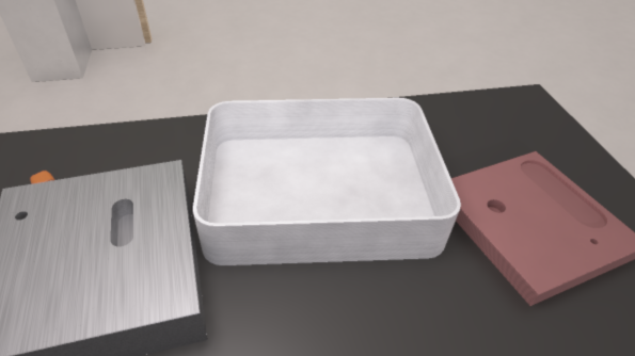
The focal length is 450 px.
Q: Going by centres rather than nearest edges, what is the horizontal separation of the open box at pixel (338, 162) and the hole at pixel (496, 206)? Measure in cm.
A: 17.3
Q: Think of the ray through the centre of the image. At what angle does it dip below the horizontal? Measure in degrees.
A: 44
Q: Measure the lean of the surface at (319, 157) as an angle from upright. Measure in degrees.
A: 90
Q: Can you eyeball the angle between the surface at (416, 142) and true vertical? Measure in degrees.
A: 0
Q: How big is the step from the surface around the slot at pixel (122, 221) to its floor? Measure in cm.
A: 2.1
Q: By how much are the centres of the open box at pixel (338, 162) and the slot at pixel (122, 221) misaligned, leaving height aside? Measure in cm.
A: 18.8
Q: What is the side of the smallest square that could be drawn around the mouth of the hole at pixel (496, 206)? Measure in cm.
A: 1.7
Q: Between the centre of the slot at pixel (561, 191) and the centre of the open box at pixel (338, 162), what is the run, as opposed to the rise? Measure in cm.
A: 24.1
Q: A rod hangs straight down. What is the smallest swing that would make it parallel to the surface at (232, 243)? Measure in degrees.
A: 0
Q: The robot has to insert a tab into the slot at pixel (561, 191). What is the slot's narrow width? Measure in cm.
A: 3.1
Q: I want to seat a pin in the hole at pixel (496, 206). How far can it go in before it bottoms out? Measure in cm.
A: 1.1
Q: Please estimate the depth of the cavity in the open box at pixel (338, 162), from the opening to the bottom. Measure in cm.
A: 5.3
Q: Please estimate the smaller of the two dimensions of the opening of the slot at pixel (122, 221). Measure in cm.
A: 1.8
